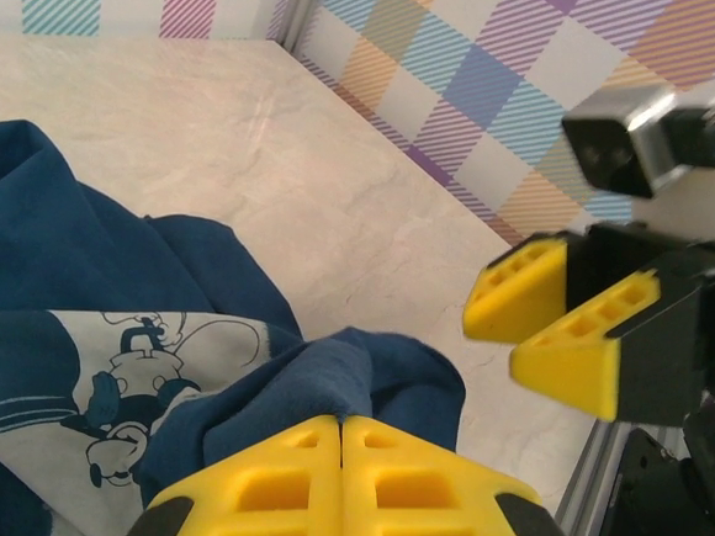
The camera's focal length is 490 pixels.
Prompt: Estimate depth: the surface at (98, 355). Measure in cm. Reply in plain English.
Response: Around 27.4 cm.

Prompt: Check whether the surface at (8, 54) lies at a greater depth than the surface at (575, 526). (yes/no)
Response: Yes

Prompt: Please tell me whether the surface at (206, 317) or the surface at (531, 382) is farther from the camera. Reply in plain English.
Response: That's the surface at (206, 317).

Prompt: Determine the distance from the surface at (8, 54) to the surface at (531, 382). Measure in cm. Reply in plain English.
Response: That's roughly 57.6 cm.

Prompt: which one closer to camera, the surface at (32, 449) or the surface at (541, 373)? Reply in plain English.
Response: The surface at (541, 373) is closest.

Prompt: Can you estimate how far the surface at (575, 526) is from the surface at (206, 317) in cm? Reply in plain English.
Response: Straight line: 33.0 cm.

